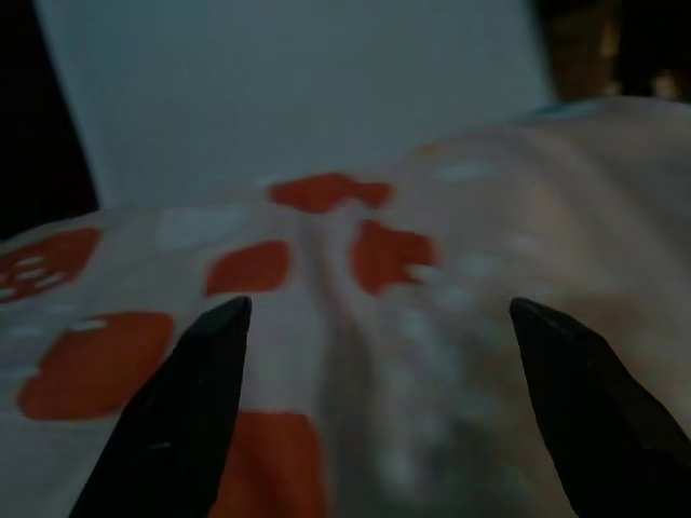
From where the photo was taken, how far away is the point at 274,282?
19.7cm

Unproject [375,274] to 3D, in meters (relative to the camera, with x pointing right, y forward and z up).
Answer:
(0.013, 0.200, -0.010)

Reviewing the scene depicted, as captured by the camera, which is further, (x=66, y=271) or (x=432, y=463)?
(x=66, y=271)

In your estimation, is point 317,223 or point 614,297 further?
point 317,223

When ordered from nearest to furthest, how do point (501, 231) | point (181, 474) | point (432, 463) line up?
point (181, 474)
point (432, 463)
point (501, 231)

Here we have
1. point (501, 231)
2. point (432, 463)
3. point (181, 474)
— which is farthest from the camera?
point (501, 231)

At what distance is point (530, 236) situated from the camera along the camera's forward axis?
0.189 metres

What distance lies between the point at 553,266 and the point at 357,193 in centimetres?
11.1

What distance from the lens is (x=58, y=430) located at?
150 millimetres

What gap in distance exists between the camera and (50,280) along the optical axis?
22.5 centimetres

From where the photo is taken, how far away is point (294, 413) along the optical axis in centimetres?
15.4

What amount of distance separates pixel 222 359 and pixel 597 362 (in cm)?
7.2

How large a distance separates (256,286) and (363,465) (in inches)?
3.52

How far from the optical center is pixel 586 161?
0.708 ft

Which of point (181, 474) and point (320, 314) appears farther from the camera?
point (320, 314)

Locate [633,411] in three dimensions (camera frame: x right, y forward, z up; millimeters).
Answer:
(46, 70, -25)

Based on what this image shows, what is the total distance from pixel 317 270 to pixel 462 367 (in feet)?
0.258

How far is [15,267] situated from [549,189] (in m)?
0.282

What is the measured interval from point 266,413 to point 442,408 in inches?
2.42

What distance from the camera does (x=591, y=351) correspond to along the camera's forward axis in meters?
0.083

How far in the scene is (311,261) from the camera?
0.207 m

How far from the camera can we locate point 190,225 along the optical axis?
0.244 meters

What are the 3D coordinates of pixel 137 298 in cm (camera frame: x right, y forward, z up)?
(-9.5, 19.9, -2.0)
